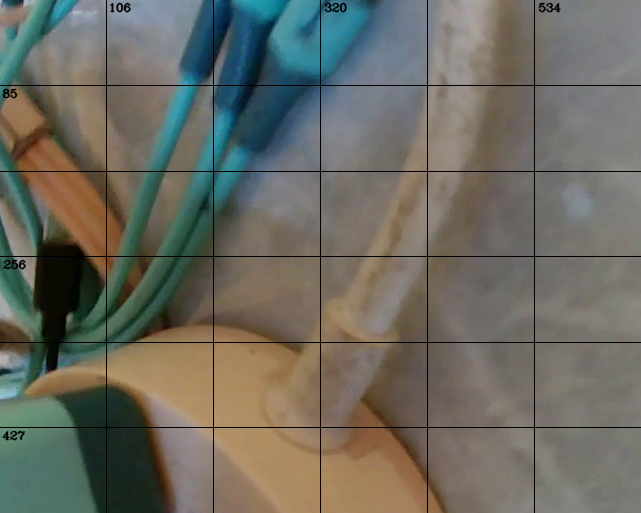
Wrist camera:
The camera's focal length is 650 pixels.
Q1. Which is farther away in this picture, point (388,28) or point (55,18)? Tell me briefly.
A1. Between point (388,28) and point (55,18), the greater distance from the camera belongs to point (55,18).

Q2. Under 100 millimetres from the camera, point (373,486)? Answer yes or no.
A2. Yes.

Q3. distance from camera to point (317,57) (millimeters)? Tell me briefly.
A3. Measured from the camera, point (317,57) is 88 millimetres away.

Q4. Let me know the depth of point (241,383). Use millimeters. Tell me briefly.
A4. Point (241,383) appears at a camera distance of 92 millimetres.

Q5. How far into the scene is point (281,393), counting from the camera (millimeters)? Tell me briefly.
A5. The range from the camera to point (281,393) is 88 millimetres.

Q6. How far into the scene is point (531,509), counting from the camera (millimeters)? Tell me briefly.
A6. The range from the camera to point (531,509) is 85 millimetres.

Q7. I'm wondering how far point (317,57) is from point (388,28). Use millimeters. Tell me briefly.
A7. The direct distance between point (388,28) and point (317,57) works out to 11 millimetres.

